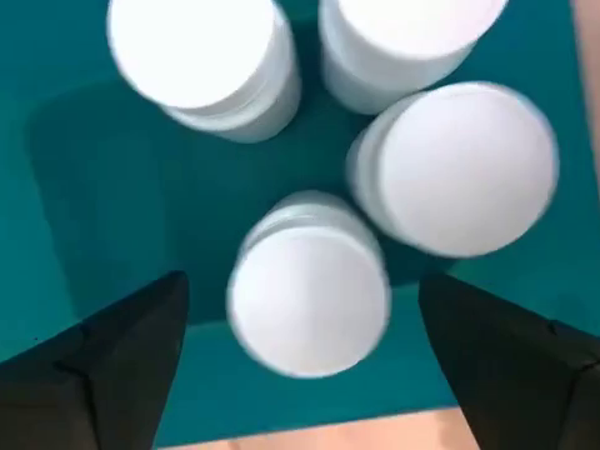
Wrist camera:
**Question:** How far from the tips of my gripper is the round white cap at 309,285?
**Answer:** 9 millimeters

